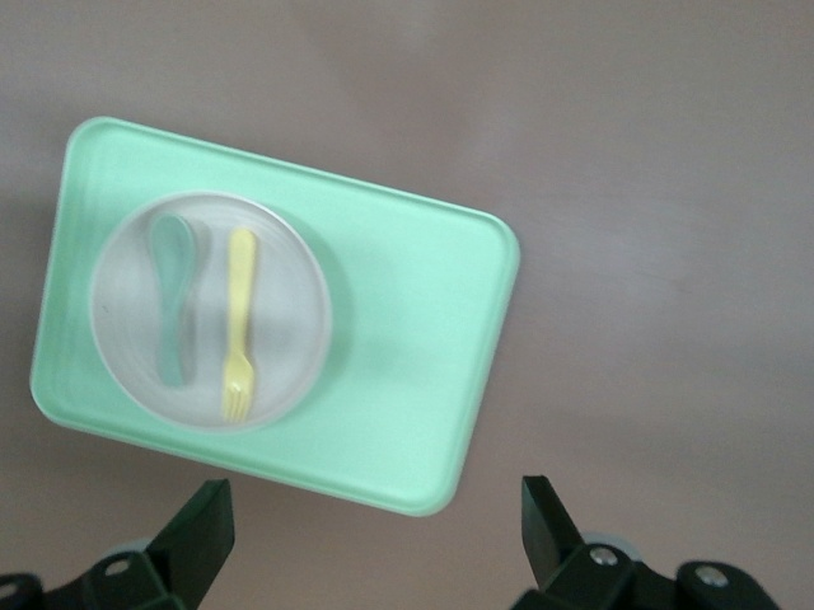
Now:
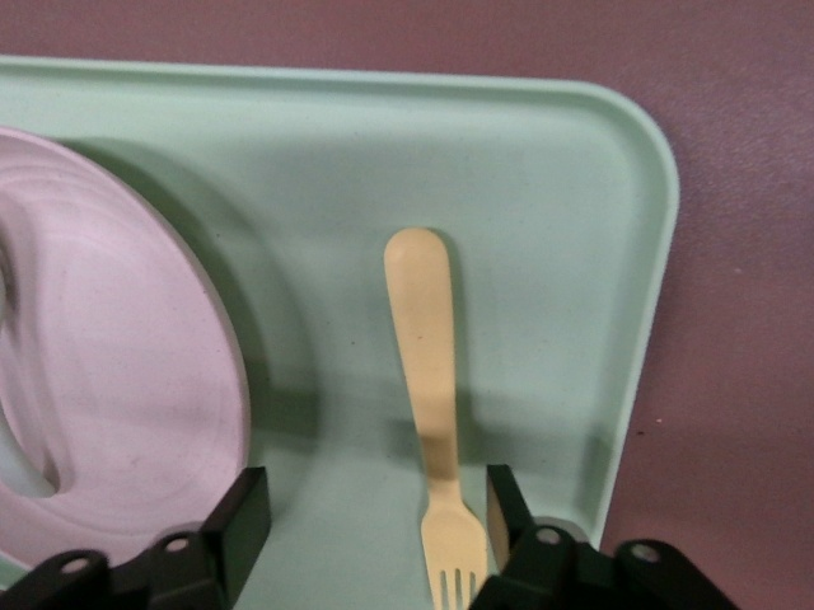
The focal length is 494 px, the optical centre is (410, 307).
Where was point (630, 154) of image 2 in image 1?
[499, 238]
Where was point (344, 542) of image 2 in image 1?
[355, 401]
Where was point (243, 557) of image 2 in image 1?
on the gripper
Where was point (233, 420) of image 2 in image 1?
[309, 334]
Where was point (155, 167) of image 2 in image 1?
[297, 209]
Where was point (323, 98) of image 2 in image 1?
[385, 196]
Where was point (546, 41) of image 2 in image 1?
[474, 193]
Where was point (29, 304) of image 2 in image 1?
[201, 264]
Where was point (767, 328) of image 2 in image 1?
[541, 308]
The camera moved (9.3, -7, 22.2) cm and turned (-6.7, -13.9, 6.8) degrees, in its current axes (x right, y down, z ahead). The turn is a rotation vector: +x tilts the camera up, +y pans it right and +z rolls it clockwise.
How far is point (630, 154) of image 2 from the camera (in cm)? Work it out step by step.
Match in image 1: (499, 238)
Lens distortion: small
Corrected for the turn = (499, 238) rotated by (6.7, 13.9, -6.8) degrees = (621, 151)
Parallax in x = 621 - 630 = -9 px, too small to triangulate
Depth ≈ 14.6 cm
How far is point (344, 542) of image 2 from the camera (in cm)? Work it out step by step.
Match in image 1: (355, 401)
Lens distortion: small
Corrected for the turn = (355, 401) rotated by (6.7, 13.9, -6.8) degrees = (483, 341)
Parallax in y = 341 - 542 = -201 px
Pixels from centre = 341 - 307 = 34 px
Depth = (focal length * move down - pixels from centre * move ahead) / parallax = (494 * (-7) - 34 * 22.2) / (-201) = (-3458 - 754.8) / (-201) = -4212.8 / (-201) = 21.0 cm
